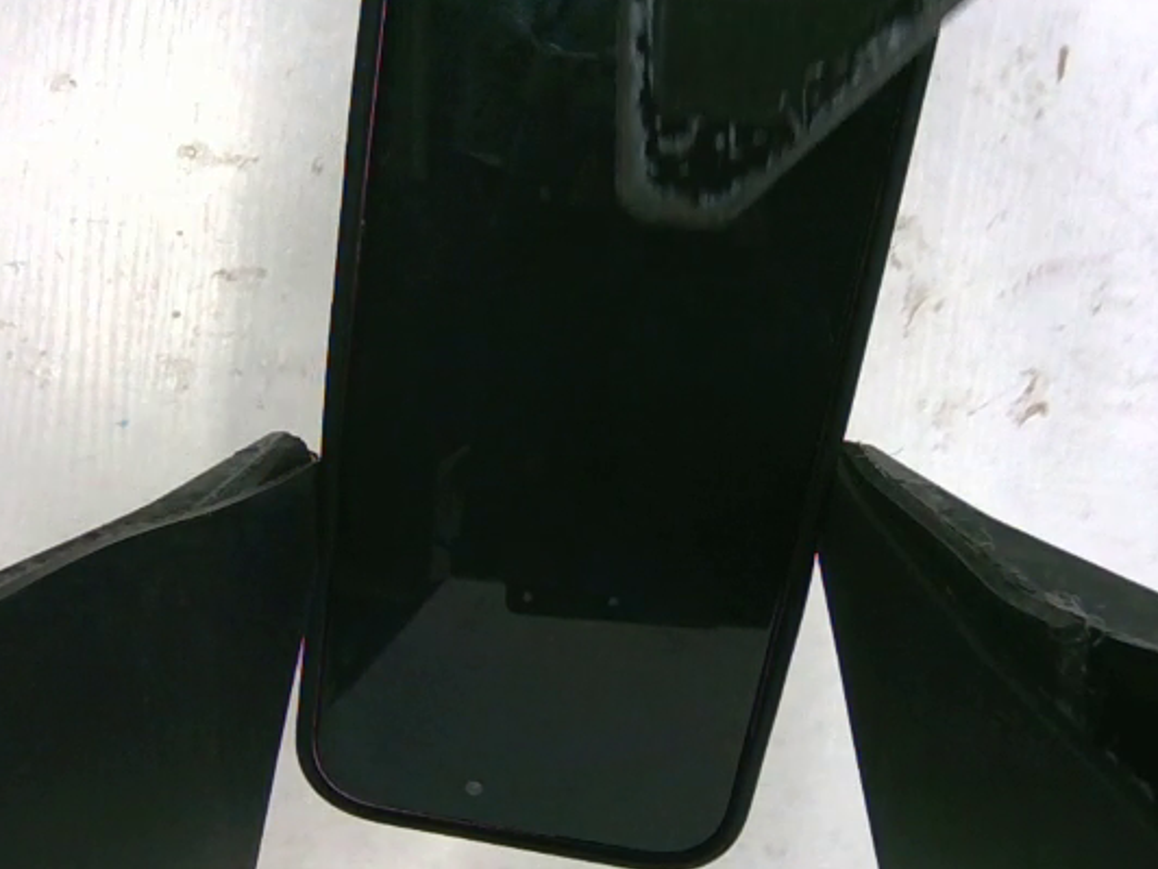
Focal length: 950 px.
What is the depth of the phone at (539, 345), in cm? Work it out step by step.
True span ≈ 7.3 cm
Edge pixels: (333, 307), (849, 402)
Span in the image = √((849 - 333)² + (402 - 307)²) = 525 px
Depth = focal length · true span / span in the image = 950 · 7.3 / 525 = 13.2 cm
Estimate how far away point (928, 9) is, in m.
0.087
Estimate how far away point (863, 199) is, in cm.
12.4
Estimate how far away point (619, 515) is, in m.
0.137
